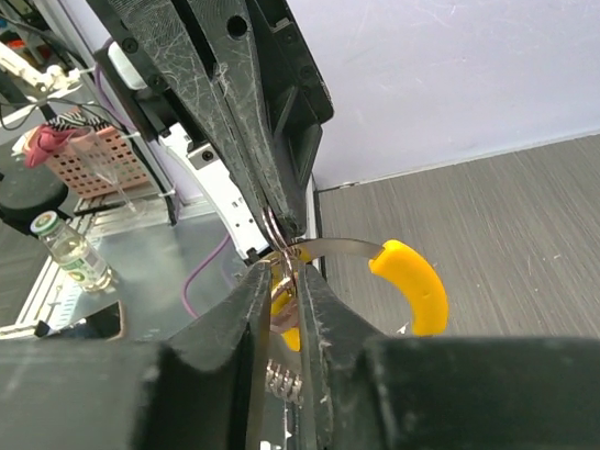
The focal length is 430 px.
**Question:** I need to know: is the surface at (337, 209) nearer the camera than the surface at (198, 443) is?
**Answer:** nope

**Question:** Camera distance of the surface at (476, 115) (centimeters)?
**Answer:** 79.9 cm

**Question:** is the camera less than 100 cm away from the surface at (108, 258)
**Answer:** yep

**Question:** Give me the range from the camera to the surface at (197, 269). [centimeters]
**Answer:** 74.7 cm

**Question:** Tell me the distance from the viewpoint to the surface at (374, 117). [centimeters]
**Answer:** 79.8 cm

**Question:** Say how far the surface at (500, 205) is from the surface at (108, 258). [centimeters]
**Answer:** 73.7 cm

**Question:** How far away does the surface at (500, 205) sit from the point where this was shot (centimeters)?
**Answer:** 70.5 cm

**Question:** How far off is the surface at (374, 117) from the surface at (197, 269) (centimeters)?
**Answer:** 42.1 cm

